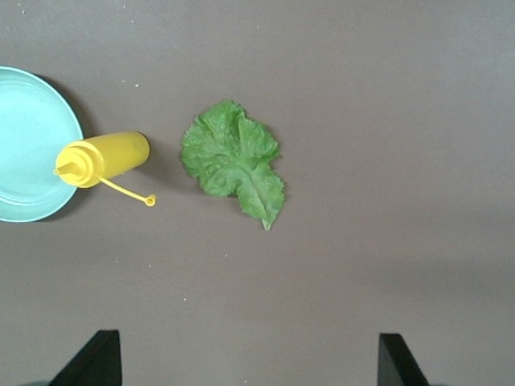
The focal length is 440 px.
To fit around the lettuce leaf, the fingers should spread 14.3 centimetres.
